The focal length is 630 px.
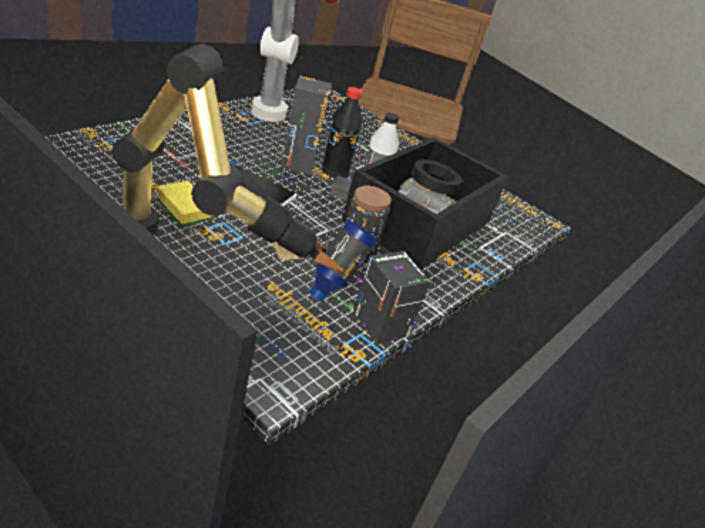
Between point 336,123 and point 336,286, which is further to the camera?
point 336,123

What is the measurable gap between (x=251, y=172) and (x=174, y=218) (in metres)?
0.24

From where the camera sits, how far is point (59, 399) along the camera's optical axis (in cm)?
110.3

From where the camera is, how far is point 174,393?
2.563ft

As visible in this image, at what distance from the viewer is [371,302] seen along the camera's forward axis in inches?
40.07

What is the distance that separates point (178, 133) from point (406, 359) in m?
1.06

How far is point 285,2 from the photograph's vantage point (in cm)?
138.8

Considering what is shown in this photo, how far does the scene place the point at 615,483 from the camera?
186.0 cm

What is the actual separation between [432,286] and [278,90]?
68.6cm

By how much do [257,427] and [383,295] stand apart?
10.86 inches

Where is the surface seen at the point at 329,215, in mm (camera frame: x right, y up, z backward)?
(-47, 101, -1295)

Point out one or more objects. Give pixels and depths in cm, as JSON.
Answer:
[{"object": "box", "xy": [305, 124], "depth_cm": 133.7}, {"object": "sponge", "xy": [181, 204], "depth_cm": 115.6}, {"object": "bottle", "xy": [343, 135], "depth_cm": 136.0}]

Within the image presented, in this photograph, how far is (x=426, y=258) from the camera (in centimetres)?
120.7

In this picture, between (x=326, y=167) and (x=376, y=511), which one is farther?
(x=376, y=511)

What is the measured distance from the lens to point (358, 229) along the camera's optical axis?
997 mm

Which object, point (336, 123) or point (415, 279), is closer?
point (415, 279)

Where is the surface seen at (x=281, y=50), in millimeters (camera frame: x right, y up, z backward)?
(-169, 508, -1469)

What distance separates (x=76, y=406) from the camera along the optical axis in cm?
105.3
